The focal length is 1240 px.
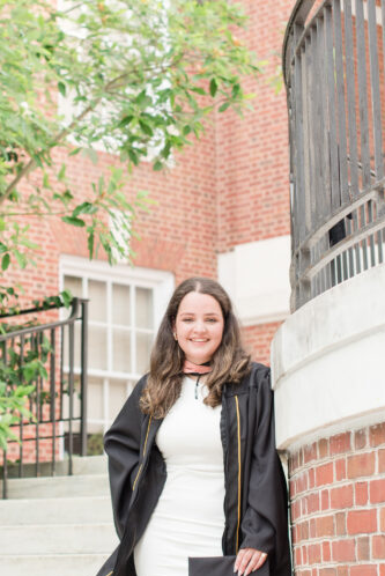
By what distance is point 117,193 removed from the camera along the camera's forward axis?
29.5ft

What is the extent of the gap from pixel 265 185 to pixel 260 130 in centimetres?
62

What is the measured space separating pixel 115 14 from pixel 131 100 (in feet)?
2.31

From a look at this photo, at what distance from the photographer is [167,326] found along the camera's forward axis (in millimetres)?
4388

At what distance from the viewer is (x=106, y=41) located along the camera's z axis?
364 inches

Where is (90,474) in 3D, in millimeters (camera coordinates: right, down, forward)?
(-685, 1256, 8342)

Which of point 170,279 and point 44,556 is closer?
point 44,556

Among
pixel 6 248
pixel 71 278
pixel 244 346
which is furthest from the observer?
pixel 71 278

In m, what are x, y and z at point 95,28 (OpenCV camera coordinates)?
(-0.69, -1.84, 8.77)

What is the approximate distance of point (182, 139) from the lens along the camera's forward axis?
28.6 ft

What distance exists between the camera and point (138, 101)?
27.6ft

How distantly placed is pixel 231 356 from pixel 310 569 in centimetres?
78

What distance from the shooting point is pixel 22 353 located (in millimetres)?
8622

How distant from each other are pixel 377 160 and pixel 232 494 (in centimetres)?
120

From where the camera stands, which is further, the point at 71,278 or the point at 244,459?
the point at 71,278

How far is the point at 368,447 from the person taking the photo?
338cm

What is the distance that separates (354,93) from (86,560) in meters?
3.20

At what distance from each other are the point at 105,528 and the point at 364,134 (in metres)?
3.29

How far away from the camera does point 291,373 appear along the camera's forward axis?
3913mm

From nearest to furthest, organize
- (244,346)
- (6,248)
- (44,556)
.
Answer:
(244,346) < (44,556) < (6,248)

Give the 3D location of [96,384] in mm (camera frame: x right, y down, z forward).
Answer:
(-995, 1001, 12855)

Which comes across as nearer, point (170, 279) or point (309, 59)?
point (309, 59)

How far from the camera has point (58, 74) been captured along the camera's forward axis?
8436 mm
